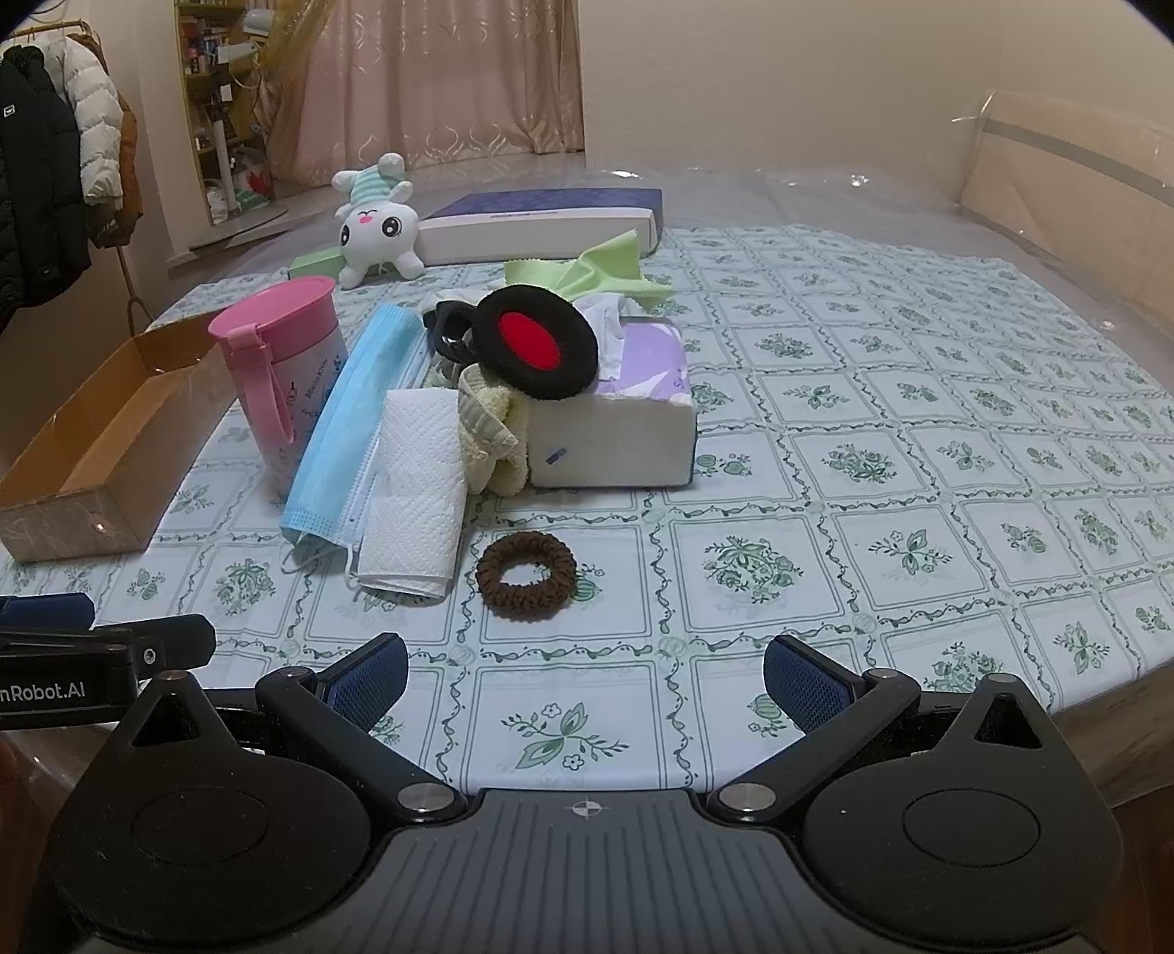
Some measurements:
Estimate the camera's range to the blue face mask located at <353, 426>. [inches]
12.0 inches, roughly.
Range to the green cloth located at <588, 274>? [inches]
Roughly 14.4 inches.
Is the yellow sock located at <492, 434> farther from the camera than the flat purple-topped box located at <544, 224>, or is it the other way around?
That would be the flat purple-topped box.
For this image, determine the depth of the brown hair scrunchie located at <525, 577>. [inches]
Around 11.4 inches.
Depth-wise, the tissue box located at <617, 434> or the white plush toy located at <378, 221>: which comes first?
Closer: the tissue box
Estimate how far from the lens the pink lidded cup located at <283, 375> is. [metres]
It's about 0.295 metres away.
